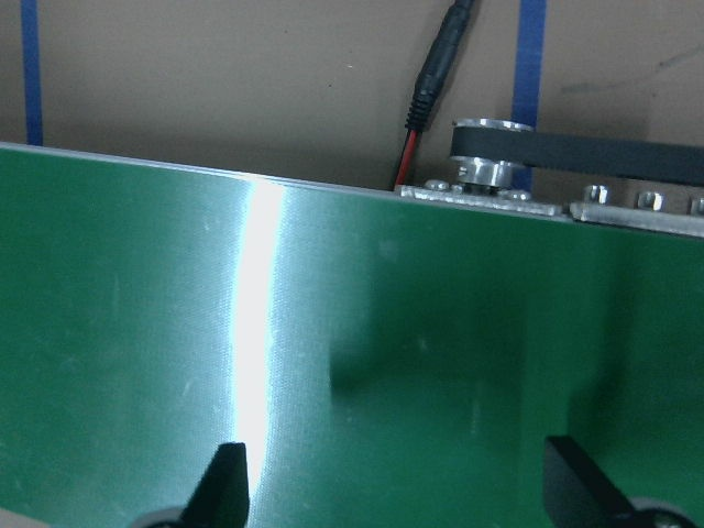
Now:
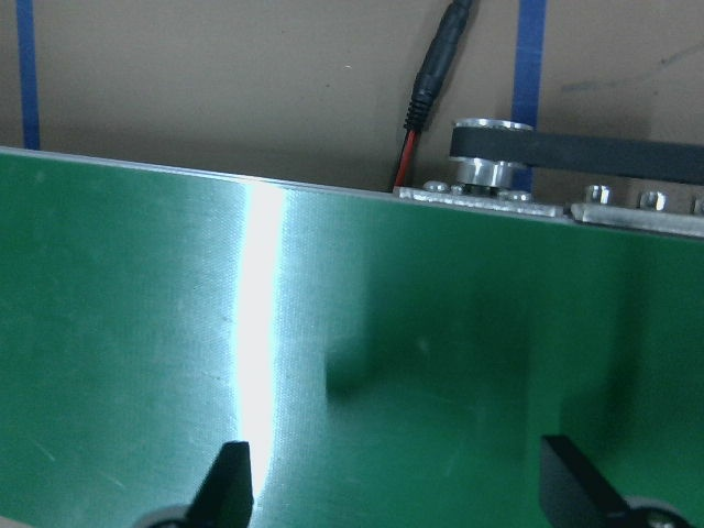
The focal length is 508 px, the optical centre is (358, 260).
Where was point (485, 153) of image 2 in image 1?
[486, 153]
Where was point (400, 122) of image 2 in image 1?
[402, 122]
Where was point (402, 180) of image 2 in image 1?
[403, 179]
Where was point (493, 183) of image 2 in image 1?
[493, 182]
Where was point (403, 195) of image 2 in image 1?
[404, 193]
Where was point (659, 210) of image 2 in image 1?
[656, 210]
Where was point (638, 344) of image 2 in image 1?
[635, 342]
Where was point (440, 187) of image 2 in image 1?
[441, 186]
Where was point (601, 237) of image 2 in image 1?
[599, 236]
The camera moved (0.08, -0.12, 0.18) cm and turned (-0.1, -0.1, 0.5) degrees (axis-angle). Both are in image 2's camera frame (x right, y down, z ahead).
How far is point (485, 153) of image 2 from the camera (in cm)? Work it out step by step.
Same point in image 1: (486, 153)
Lens distortion: small
With the camera's turn undone = (486, 153) rotated by (0.1, 0.1, -0.5) degrees = (486, 151)
Disparity in y = 151 - 153 = -2 px, too small to triangulate
Estimated depth: about 16.8 cm
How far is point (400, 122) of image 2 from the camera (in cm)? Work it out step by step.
Same point in image 1: (402, 122)
Lens distortion: small
With the camera's turn undone = (402, 122) rotated by (0.1, 0.1, -0.5) degrees = (402, 121)
Disparity in x = 402 - 400 = 2 px, too small to triangulate
Estimated depth: about 21.7 cm
